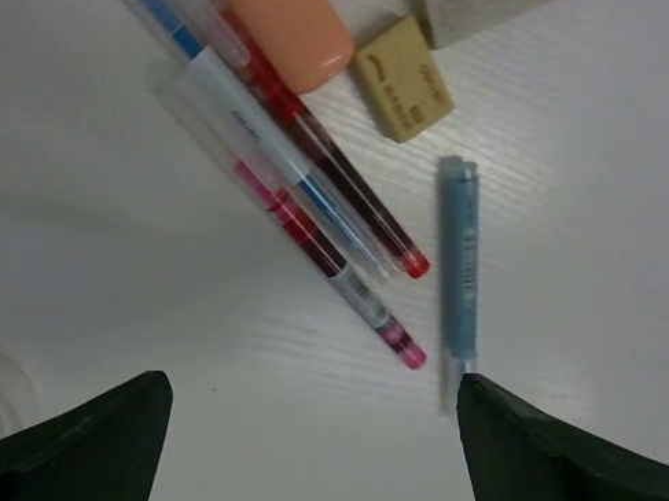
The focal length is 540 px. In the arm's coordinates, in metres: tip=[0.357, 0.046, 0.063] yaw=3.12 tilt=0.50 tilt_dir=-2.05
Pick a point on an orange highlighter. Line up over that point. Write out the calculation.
Orange highlighter: at (293, 21)
Going straight down, the gripper lands at: (279, 301)
Error right in the image ≈ 0.005 m
Error up in the image ≈ 0.091 m
Image right, in the arm's axes = (cos(yaw), sin(yaw)) = (cos(3.12), sin(3.12)) = (-1.000, 0.022)
Image up, in the arm's axes = (-sin(yaw), cos(yaw)) = (-0.022, -1.000)
Move = error right × image right + error up × image up = 0.005 × (-1.000, 0.022) + 0.091 × (-0.022, -1.000) = (-0.007, -0.091) m
New position = tip + move = (0.357, 0.046) + (-0.007, -0.091) = (0.350, -0.045) m
Distance to move = √((-0.007)² + (-0.091)²) = 0.091 m
Already lined up (within 0.02 m)? 0.091 ≥ 0.02, so no
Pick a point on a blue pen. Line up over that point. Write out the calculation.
Blue pen: at (458, 175)
Going straight down, the gripper lands at: (279, 301)
Error right in the image ≈ 0.066 m
Error up in the image ≈ 0.044 m
Image right, in the arm's axes = (cos(yaw), sin(yaw)) = (cos(3.12), sin(3.12)) = (-1.000, 0.022)
Image up, in the arm's axes = (-sin(yaw), cos(yaw)) = (-0.022, -1.000)
Move = error right × image right + error up × image up = 0.066 × (-1.000, 0.022) + 0.044 × (-0.022, -1.000) = (-0.067, -0.043) m
New position = tip + move = (0.357, 0.046) + (-0.067, -0.043) = (0.290, 0.003) m
Distance to move = √((-0.067)² + (-0.043)²) = 0.080 m
Already lined up (within 0.02 m)? 0.080 ≥ 0.02, so no
